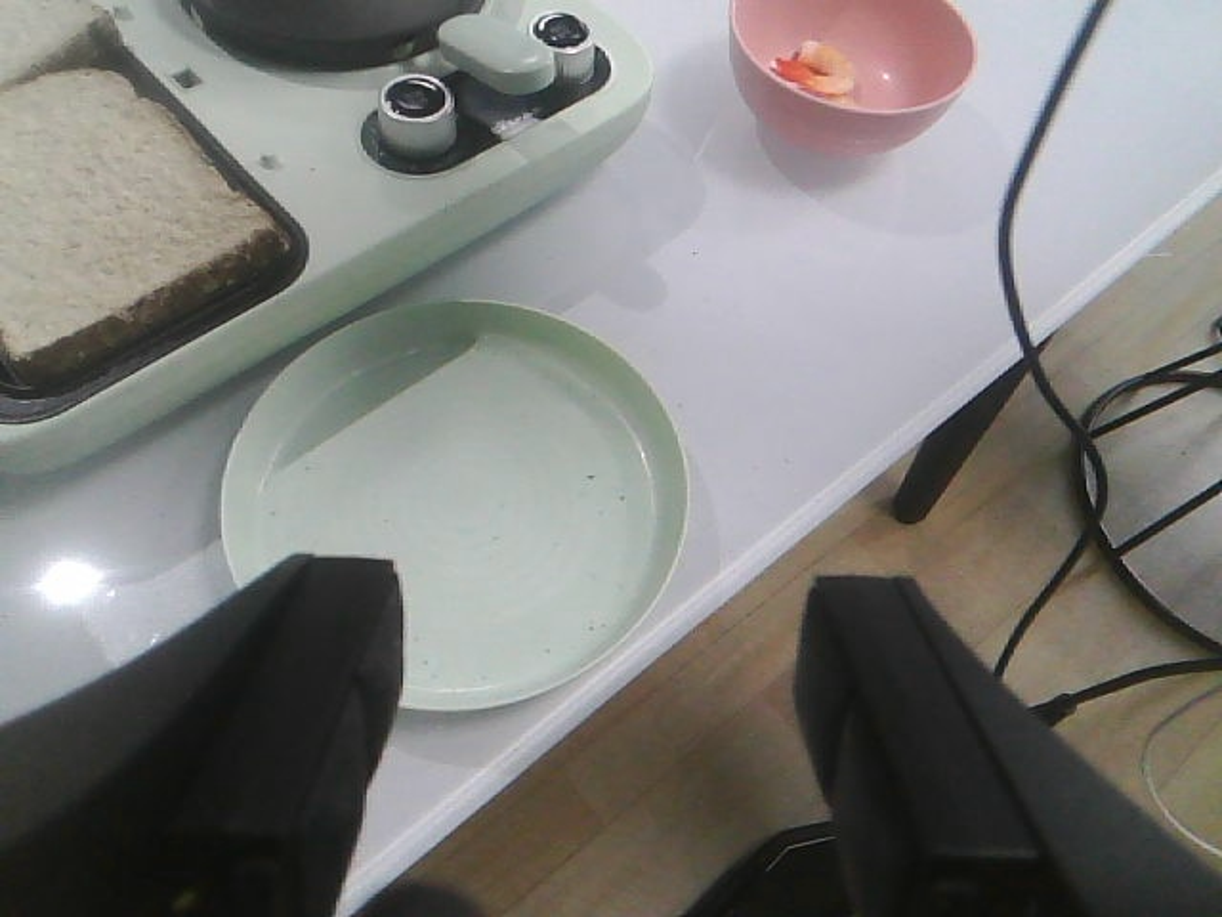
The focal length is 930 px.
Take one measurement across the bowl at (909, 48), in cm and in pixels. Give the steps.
Actual size ≈ 12.2 cm
Edge pixels: (736, 78), (969, 78)
Size in the image = 969 − 736 = 233 px
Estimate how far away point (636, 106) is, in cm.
46.0
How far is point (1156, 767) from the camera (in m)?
1.191
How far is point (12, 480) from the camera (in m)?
0.379
